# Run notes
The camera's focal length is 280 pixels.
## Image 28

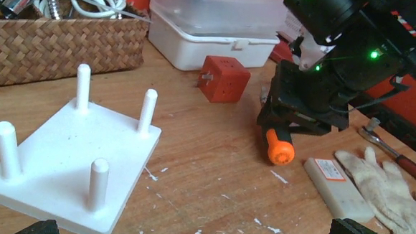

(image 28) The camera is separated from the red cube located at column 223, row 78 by 443 millimeters.
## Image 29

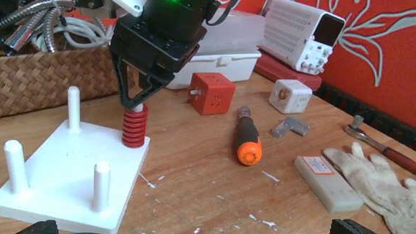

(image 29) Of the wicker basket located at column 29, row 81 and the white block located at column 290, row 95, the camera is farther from the white block.
